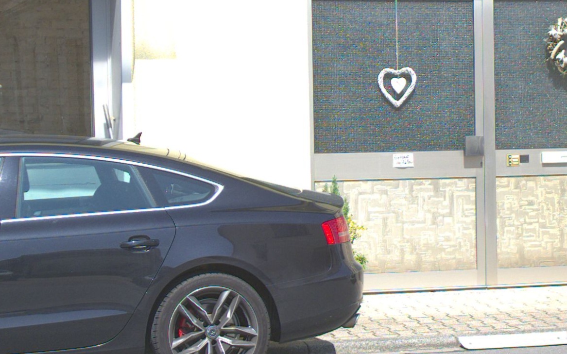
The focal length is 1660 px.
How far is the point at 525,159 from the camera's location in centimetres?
1275

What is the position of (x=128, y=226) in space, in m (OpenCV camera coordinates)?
(-0.82, 0.26, 8.76)

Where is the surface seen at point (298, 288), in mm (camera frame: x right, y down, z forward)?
(80, 614, 9267)

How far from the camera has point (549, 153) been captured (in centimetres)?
1281

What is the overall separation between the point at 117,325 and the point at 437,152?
14.6 ft

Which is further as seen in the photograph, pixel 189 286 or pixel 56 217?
pixel 56 217

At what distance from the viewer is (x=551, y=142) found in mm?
12800

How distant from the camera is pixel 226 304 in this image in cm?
925

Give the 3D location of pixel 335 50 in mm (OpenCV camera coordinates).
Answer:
(383, -929, 12340)

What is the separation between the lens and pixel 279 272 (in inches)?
354

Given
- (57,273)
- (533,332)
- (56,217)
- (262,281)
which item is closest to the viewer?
(57,273)

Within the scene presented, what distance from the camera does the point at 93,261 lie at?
8733 mm

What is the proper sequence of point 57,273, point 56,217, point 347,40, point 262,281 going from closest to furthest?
1. point 57,273
2. point 262,281
3. point 56,217
4. point 347,40

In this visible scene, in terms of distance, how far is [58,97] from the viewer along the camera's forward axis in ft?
51.0

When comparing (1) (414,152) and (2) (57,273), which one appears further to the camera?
(1) (414,152)

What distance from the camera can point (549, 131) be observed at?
504 inches

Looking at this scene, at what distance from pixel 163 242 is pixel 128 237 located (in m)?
0.18

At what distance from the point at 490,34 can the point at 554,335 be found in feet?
8.58

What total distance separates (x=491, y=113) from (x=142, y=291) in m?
4.65

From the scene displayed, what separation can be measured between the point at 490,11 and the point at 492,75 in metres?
0.48

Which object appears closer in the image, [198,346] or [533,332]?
[198,346]

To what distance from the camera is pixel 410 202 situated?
12.5m

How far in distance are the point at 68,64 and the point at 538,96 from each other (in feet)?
16.0
